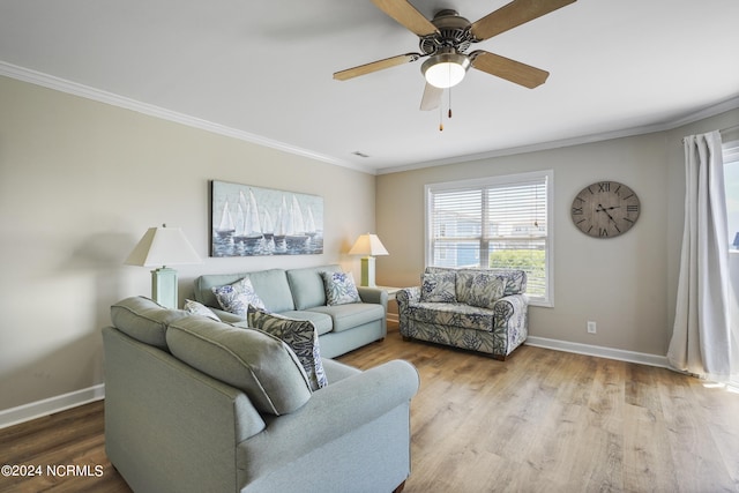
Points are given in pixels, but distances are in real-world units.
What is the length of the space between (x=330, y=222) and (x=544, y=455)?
359 centimetres

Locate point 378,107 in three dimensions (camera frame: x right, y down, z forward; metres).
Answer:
(0.08, -1.22, 3.07)

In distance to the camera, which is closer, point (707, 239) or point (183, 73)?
point (183, 73)

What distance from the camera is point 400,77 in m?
2.51

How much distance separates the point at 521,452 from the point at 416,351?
1.93 metres

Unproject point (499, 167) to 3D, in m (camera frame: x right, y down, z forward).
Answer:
(1.69, -1.02, 4.54)

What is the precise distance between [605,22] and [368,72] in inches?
51.3

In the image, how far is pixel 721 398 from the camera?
2.77 metres

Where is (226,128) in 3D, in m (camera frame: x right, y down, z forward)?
(-1.48, -1.22, 3.62)

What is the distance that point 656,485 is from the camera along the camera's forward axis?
1.81m

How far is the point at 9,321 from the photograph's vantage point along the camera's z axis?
2.42 m

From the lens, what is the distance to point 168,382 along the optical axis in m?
1.38

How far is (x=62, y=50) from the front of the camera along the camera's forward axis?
2.17 meters

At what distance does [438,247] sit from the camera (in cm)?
515

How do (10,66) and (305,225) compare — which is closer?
(10,66)

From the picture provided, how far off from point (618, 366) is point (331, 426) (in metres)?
3.51

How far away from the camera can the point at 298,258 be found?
4.46m

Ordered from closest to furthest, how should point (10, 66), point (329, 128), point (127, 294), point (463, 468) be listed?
point (463, 468) → point (10, 66) → point (127, 294) → point (329, 128)

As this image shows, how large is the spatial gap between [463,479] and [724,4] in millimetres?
2758

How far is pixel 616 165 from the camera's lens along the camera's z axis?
3756 millimetres

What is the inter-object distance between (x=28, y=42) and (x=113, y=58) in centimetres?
42

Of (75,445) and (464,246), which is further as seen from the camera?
(464,246)

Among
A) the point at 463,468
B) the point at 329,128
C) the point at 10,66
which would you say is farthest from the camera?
the point at 329,128
